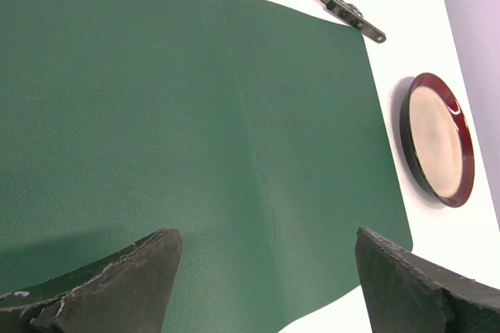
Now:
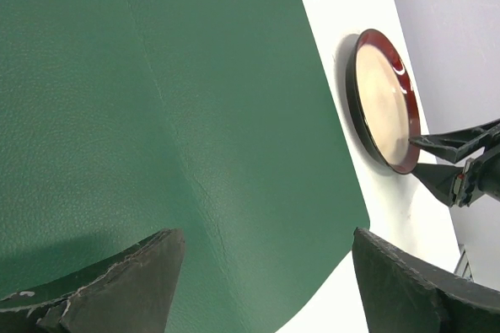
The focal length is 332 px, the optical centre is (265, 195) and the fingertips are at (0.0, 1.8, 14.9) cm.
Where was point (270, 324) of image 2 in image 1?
[305, 306]
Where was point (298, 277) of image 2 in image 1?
[335, 275]
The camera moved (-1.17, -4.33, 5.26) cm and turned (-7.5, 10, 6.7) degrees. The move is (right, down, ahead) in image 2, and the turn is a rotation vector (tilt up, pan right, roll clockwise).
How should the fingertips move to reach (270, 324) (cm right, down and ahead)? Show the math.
Match in image 1: (305, 306)
Lens distortion: small
Without the rotation = (305, 306) rotated by (7.5, -10, -6.7) degrees = (256, 257)
Shift in y = 257 - 324 = -67 px
Pixels from centre = 257 - 195 = 62 px
Depth = (focal length × move down - pixels from centre × move ahead) / shift = (332 × (-4.33) - 62 × 5.26) / (-67) = (-1437.56 - 326.12) / (-67) = -1763.68 / (-67) = 26.3 cm
Right of the camera = (x - centre x) × depth / focal length = (270 - 265) × 26.3 / 332 = 0.4 cm
Down from the camera = (y - centre y) × depth / focal length = (324 - 195) × 26.3 / 332 = 10.2 cm
Offset = (right, down, depth) - fingertips = (0.4, 10.2, 26.3) - (0.0, 1.8, 14.9) = (0.4, 8.4, 11.4) cm
Is that point where the fingertips would close? no
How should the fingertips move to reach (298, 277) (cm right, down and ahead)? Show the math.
Match in image 1: (335, 275)
Lens distortion: small
Without the rotation = (335, 275) rotated by (7.5, -10, -6.7) degrees = (281, 224)
Shift in y = 224 - 277 = -53 px
Pixels from centre = 224 - 195 = 29 px
Depth = (focal length × move down - pixels from centre × move ahead) / shift = (332 × (-4.33) - 29 × 5.26) / (-53) = (-1437.56 - 152.54) / (-53) = -1590.1 / (-53) = 30.0 cm
Right of the camera = (x - centre x) × depth / focal length = (298 - 265) × 30.0 / 332 = 3.0 cm
Down from the camera = (y - centre y) × depth / focal length = (277 - 195) × 30.0 / 332 = 7.4 cm
Offset = (right, down, depth) - fingertips = (3.0, 7.4, 30.0) - (0.0, 1.8, 14.9) = (3.0, 5.6, 15.1) cm
Is that point where the fingertips would close? no
